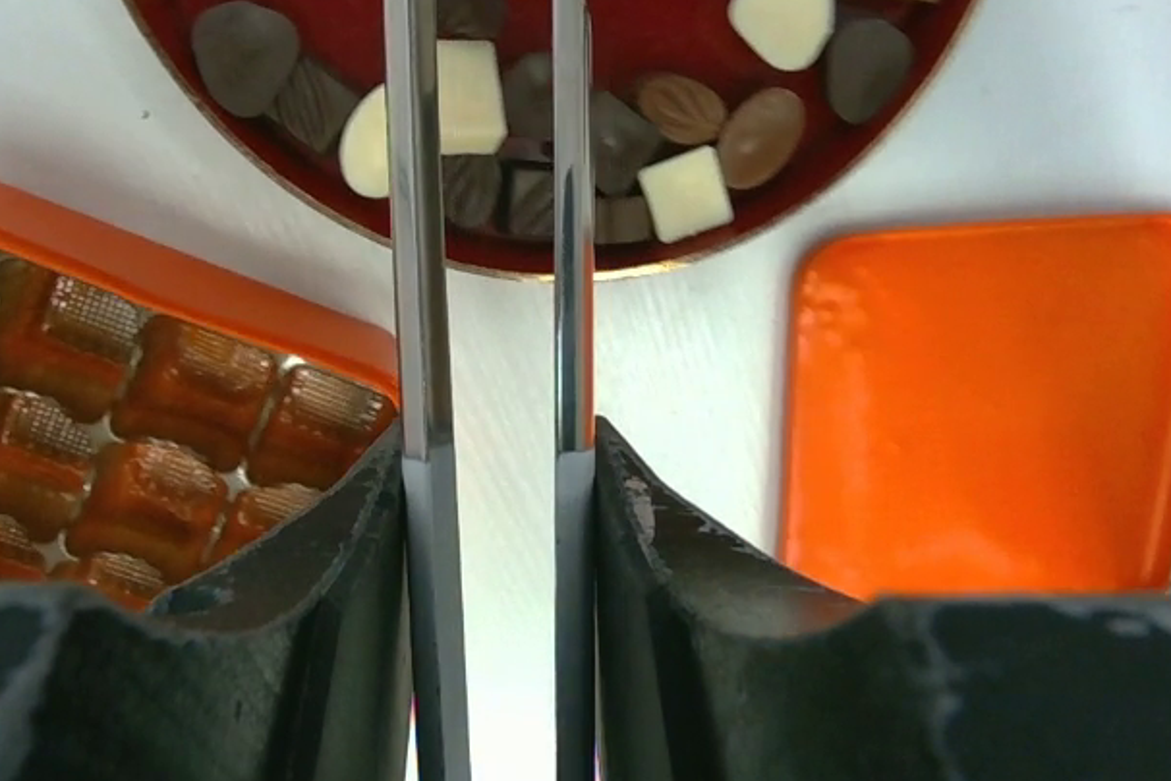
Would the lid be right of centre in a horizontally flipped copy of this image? no
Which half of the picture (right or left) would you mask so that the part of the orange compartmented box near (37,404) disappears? left
